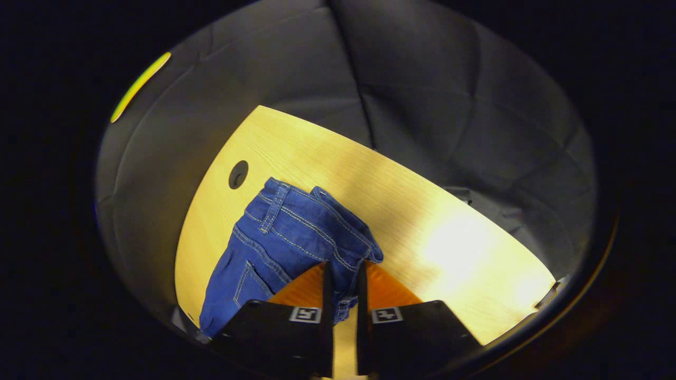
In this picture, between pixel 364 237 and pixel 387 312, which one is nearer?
pixel 387 312

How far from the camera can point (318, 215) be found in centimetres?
13.8

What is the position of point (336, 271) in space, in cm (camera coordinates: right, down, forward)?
(-0.2, 6.8, 12.0)

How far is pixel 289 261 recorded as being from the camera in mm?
130

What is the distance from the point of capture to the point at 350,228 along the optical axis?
0.430 feet

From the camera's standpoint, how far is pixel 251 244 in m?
0.140

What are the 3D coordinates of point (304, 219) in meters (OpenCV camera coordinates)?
(-0.029, 0.024, 0.139)

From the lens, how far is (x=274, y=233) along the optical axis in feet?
0.460

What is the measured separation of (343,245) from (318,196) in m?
0.052

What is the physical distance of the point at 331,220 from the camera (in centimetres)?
13.6

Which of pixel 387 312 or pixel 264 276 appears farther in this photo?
pixel 264 276

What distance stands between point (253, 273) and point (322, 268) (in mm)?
76

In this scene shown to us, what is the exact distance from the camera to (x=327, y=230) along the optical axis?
0.134 meters

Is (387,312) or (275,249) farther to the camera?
(275,249)

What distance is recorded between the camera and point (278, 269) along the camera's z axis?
0.420ft

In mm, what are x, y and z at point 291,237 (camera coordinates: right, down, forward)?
(-41, 42, 137)

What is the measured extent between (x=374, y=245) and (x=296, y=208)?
2.95 inches

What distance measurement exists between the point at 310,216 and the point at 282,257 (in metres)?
0.050

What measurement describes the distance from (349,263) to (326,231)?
0.114 feet

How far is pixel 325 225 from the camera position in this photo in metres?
0.136
